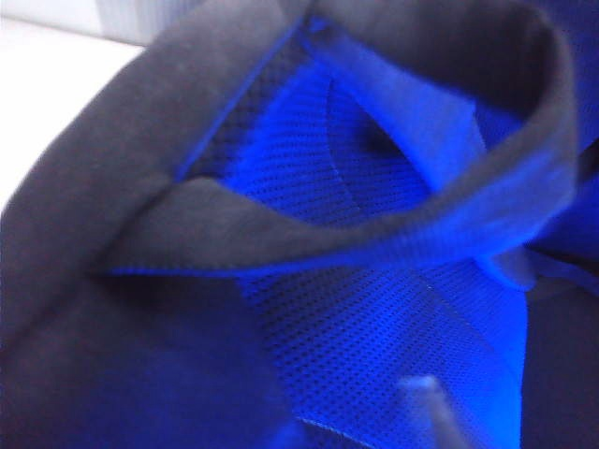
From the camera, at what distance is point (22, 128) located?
0.538 feet

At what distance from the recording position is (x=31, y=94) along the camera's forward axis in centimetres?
17.2

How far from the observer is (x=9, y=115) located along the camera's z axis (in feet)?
0.542

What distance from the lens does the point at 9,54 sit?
0.178 metres

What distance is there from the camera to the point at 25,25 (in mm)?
186

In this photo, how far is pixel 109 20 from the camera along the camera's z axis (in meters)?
0.193
